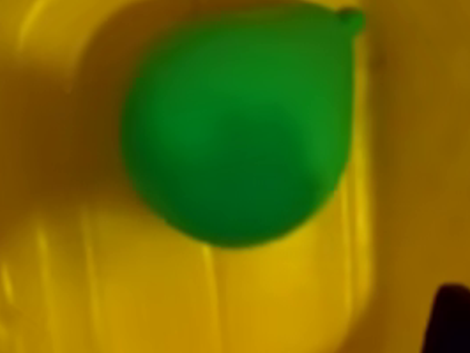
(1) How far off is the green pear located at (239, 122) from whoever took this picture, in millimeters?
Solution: 203 mm
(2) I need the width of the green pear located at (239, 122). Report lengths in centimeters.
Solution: 7.3 cm
